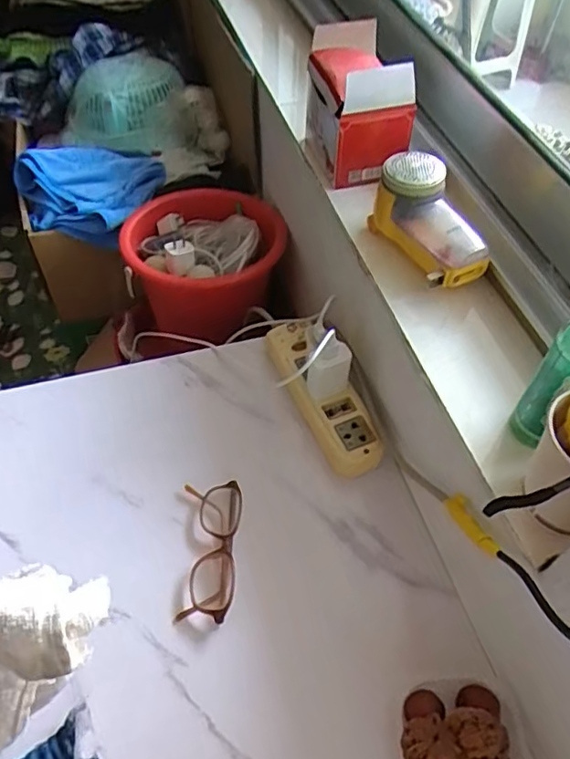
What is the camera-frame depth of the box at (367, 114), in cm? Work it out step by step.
Opposite edges: (361, 20), (361, 185)
Physical span across the line of sight ~ 17.5 cm
Apparent span = 185 - 20 = 165 px
Focal length ~ 590 px
Depth = focal length * physical span / apparent span = 590 * 17.5 / 165 = 62.6 cm
